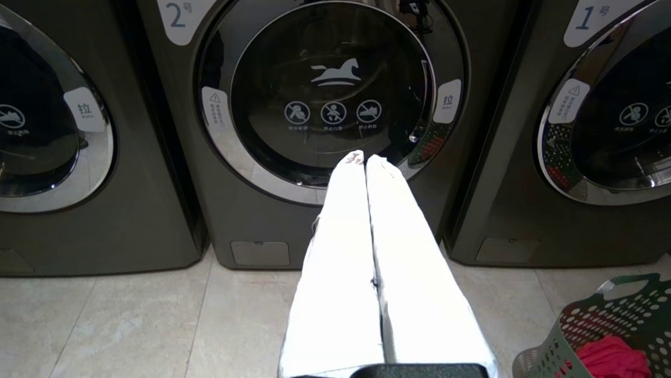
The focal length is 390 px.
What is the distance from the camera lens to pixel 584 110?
833 mm

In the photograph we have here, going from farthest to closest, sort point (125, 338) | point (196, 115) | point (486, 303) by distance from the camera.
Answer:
point (486, 303)
point (125, 338)
point (196, 115)

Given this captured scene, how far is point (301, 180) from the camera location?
0.951 meters

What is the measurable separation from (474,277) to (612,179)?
452mm

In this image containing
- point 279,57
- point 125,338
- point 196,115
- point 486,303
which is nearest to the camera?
point 279,57

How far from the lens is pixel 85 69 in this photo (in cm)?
73.5

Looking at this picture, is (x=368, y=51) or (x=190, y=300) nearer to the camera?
(x=368, y=51)

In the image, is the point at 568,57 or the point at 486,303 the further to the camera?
the point at 486,303

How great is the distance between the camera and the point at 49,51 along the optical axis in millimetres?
704

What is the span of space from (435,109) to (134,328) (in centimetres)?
96.1

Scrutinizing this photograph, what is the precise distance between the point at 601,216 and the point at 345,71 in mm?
806

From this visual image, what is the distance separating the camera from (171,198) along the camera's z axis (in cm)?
101.0

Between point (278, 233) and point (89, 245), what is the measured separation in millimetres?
519

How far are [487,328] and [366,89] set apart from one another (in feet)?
2.423

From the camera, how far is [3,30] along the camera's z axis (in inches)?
26.50

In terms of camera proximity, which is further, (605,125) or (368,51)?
(605,125)

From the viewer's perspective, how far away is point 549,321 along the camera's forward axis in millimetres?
1109

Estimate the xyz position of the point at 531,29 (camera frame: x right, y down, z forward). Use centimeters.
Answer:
(36.6, -29.8, 74.9)

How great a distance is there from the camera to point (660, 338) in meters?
0.914

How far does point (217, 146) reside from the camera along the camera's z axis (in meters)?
0.862

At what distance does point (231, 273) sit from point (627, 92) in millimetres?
1084

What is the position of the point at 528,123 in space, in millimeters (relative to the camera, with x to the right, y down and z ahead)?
(414, -141, 859)

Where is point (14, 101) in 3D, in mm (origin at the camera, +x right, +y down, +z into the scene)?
(-632, -173, 770)
